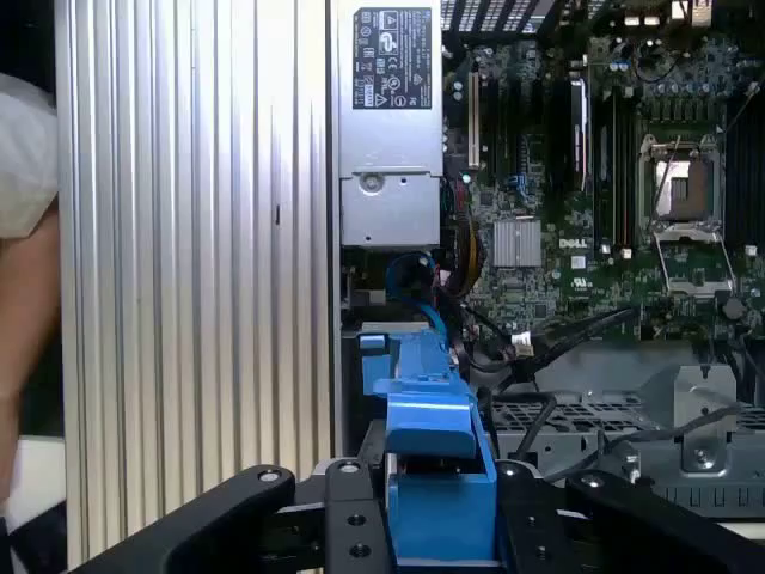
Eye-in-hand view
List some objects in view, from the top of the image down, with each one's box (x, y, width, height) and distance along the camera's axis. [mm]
green computer motherboard: [464, 38, 301, 300], 442 mm
blue cable: [385, 252, 62, 89], 372 mm
black cable: [532, 306, 107, 66], 305 mm
black cable: [659, 316, 57, 48], 442 mm
black cable: [721, 344, 33, 59], 445 mm
black cable: [466, 353, 44, 21], 444 mm
black cable: [496, 359, 43, 34], 276 mm
black cable: [477, 386, 25, 73], 390 mm
black cable: [545, 404, 196, 78], 339 mm

